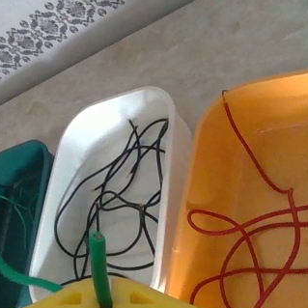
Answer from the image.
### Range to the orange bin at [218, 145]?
Roughly 36.2 cm.

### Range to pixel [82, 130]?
Roughly 46.9 cm.

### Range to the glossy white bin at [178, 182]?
Roughly 36.3 cm.

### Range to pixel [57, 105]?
Roughly 62.0 cm.

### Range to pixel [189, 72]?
Roughly 48.0 cm.

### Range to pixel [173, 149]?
Roughly 36.1 cm.

